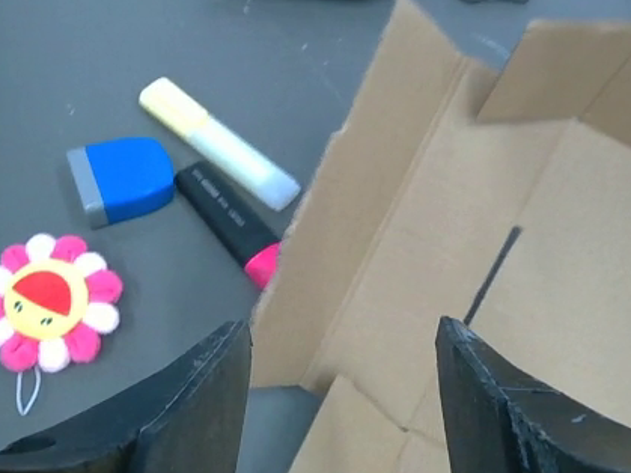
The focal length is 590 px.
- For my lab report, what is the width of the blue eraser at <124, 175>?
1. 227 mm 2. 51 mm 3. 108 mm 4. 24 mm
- 2
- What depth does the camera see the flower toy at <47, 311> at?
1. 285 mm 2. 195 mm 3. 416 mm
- 1
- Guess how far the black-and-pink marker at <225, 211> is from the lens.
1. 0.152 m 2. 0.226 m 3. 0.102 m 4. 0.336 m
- 4
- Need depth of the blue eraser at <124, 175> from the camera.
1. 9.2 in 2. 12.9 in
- 2
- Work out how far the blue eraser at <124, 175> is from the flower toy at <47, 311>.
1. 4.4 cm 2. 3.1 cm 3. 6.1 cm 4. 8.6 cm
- 4
